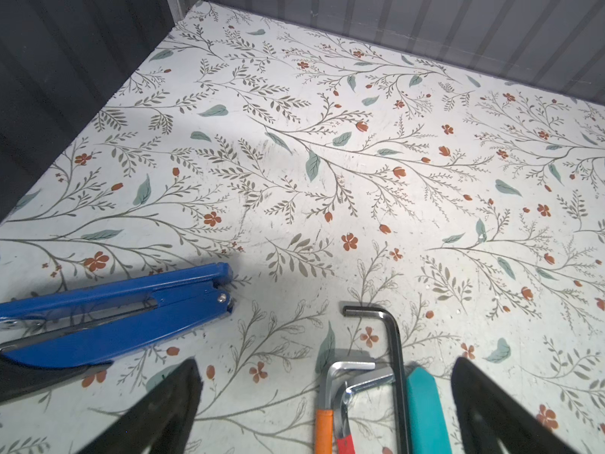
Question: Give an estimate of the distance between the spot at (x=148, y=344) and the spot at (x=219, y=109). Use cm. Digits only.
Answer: 24

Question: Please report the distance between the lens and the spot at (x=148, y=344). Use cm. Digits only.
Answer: 17

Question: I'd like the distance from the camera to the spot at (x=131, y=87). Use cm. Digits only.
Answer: 31

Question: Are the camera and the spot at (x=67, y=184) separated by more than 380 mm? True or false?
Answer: false

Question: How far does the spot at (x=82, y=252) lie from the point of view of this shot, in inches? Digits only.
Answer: 9

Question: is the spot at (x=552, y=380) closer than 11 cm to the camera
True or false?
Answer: false

